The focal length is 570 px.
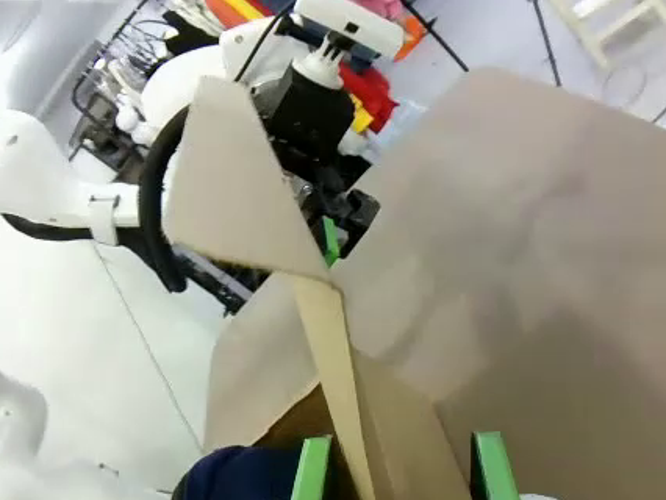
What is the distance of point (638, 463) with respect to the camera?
0.246 metres

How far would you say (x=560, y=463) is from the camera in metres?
0.285

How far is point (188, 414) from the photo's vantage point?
1.853 m

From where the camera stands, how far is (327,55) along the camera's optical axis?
0.388m

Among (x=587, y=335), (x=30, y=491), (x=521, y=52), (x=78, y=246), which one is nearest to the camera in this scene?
(x=587, y=335)

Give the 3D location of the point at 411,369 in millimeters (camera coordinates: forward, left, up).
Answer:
(453, -64, -97)

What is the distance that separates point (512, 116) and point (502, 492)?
0.531 m

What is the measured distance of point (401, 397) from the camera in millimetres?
363

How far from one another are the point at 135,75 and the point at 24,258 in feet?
2.278

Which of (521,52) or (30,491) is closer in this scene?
(30,491)

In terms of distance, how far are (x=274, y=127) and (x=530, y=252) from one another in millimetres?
217

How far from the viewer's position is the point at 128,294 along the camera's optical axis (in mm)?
1753

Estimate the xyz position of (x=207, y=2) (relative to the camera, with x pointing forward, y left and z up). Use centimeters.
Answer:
(156.0, 38.4, 73.6)

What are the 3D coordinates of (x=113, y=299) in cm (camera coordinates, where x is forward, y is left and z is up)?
(173.1, 70.6, -14.5)

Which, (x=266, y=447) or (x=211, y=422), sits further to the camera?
(x=211, y=422)

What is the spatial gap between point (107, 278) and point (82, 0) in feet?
11.645

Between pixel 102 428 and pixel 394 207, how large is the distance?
153.4cm

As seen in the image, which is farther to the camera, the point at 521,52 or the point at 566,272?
the point at 521,52

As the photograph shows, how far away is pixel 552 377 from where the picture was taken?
33.1 centimetres

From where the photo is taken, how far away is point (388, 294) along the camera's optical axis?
560 mm

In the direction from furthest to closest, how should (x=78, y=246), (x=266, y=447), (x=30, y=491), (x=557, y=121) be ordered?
(x=78, y=246), (x=30, y=491), (x=557, y=121), (x=266, y=447)

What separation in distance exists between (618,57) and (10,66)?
4.012 m

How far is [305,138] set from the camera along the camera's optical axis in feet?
1.274
